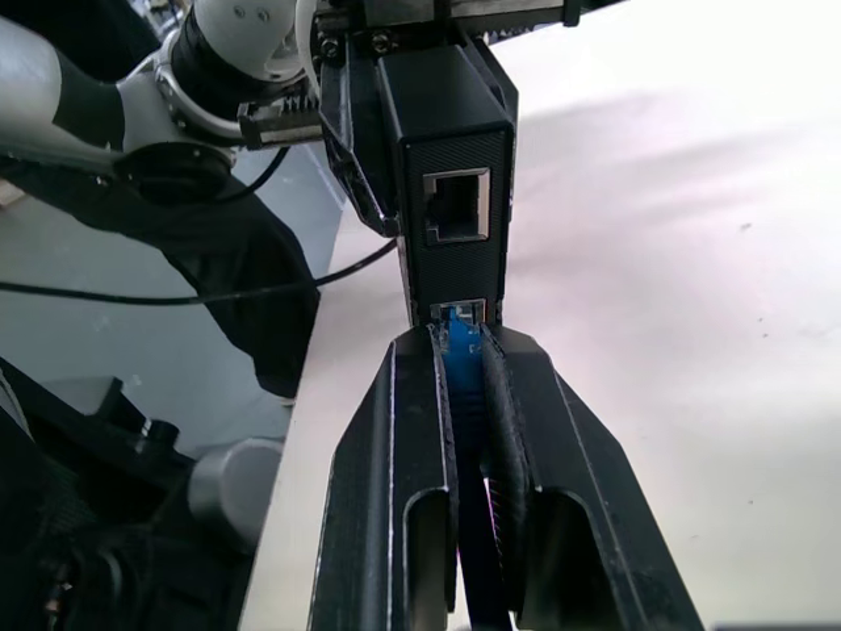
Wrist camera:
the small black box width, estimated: 20 mm
